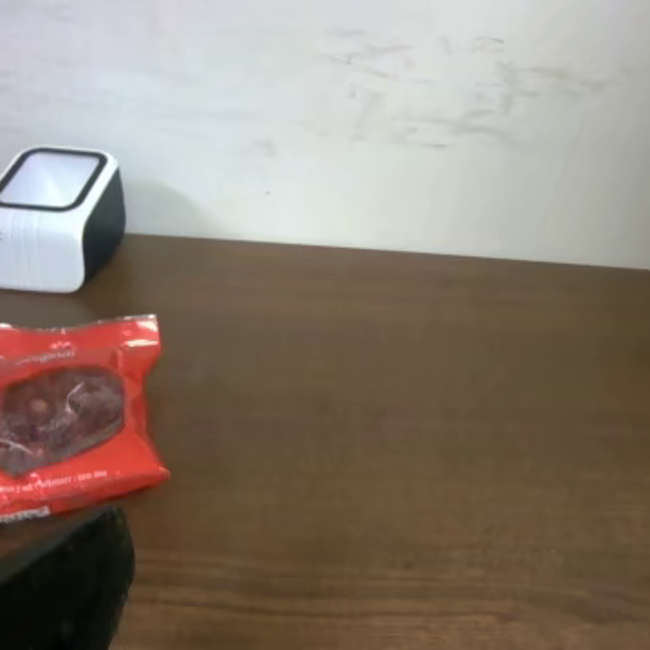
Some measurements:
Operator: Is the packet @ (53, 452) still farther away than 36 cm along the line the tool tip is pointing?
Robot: no
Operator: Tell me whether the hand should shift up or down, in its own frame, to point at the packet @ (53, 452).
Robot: down
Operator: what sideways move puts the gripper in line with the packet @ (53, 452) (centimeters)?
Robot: left 18.1 cm
